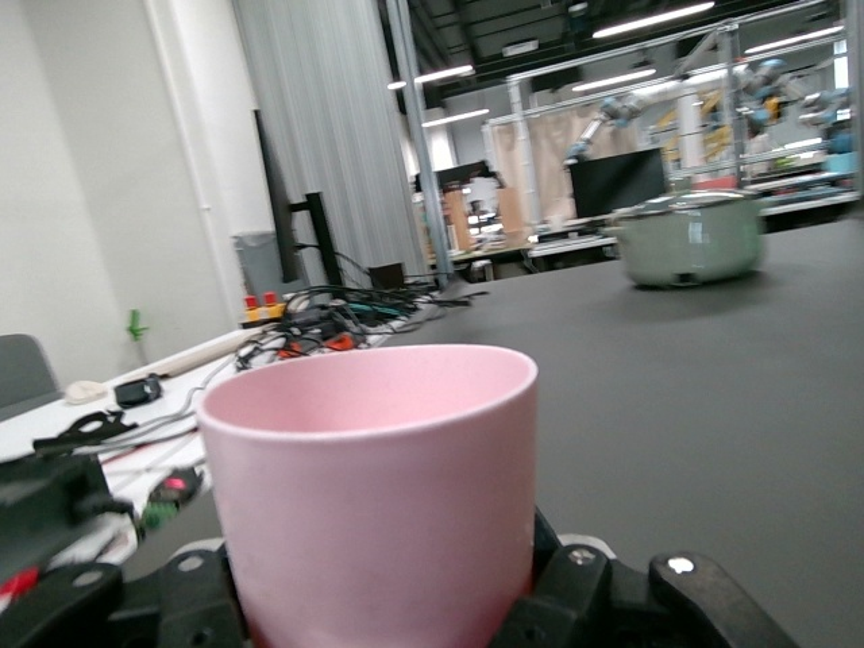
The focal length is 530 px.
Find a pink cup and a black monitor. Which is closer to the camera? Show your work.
Pink cup: at (373, 471), depth ≈ 8.0 cm
Black monitor: at (613, 182), depth ≈ 297.3 cm
Comparison: 8.0 < 297.3
Answer: pink cup
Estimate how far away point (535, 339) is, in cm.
77.1
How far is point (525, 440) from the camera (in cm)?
9.7
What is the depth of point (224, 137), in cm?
245.5
